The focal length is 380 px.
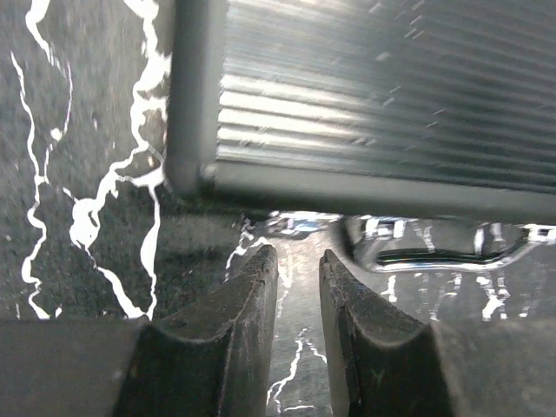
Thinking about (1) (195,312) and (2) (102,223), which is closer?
(1) (195,312)

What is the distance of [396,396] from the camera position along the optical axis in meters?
0.04

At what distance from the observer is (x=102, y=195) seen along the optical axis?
0.17 meters

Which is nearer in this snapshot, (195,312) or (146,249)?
(195,312)

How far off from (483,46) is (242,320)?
0.14 m

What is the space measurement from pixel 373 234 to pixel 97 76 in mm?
138

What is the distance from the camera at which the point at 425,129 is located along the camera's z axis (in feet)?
0.44

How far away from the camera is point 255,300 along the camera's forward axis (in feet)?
0.30

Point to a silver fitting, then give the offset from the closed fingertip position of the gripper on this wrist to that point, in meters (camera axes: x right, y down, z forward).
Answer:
[435,248], offset (0.087, 0.004, 0.070)

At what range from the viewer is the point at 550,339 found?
3.1cm

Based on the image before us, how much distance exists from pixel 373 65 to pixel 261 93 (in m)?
0.04

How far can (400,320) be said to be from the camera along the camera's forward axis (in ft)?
0.25

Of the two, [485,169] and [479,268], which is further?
[479,268]

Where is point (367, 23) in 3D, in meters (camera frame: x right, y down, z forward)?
(0.030, -0.062, 0.124)

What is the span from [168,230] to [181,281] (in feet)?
0.08

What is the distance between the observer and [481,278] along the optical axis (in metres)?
0.23

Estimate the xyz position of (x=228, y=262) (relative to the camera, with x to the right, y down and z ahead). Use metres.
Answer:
(-0.023, 0.026, 0.185)

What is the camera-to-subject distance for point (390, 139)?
0.426 feet
